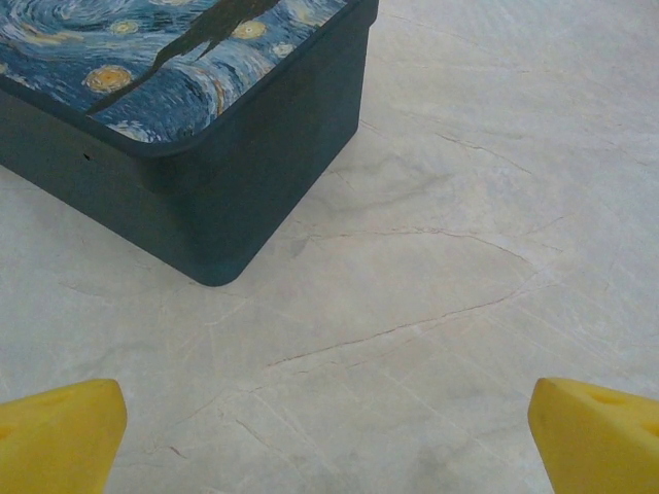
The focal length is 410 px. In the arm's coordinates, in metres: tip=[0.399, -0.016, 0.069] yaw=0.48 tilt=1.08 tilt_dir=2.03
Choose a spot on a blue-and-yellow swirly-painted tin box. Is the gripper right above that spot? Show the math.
Blue-and-yellow swirly-painted tin box: at (181, 120)
Spot straight below the gripper: (320, 443)
Gap right in the picture ≈ -0.039 m
Gap up in the picture ≈ 0.065 m
Picture right, in the arm's axes = (cos(yaw), sin(yaw)) = (cos(0.48), sin(0.48)) = (0.887, 0.462)
Picture up, in the arm's axes = (-sin(yaw), cos(yaw)) = (-0.462, 0.887)
Move = gap right * picture right + gap up * picture up = -0.039 * (0.887, 0.462) + 0.065 * (-0.462, 0.887) = (-0.065, 0.040) m
Goal = tip + move = (0.399, -0.016) + (-0.065, 0.040) = (0.334, 0.024) m
Length of the move = sqrt((-0.065)^2 + 0.040^2) = 0.076 m
Lined up (within 0.02 m)? 0.076 >= 0.02, so no
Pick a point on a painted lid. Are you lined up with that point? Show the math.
Painted lid: at (154, 67)
Spot straight below the gripper: (320, 443)
Gap right in the picture ≈ -0.052 m
Gap up in the picture ≈ 0.089 m
Picture right, in the arm's axes = (cos(yaw), sin(yaw)) = (cos(0.48), sin(0.48)) = (0.887, 0.462)
Picture up, in the arm's axes = (-sin(yaw), cos(yaw)) = (-0.462, 0.887)
Move = gap right * picture right + gap up * picture up = -0.052 * (0.887, 0.462) + 0.089 * (-0.462, 0.887) = (-0.087, 0.055) m
Goal = tip + move = (0.399, -0.016) + (-0.087, 0.055) = (0.312, 0.039) m
Length of the move = sqrt((-0.087)^2 + 0.055^2) = 0.103 m
Lined up (within 0.02 m)? 0.103 >= 0.02, so no
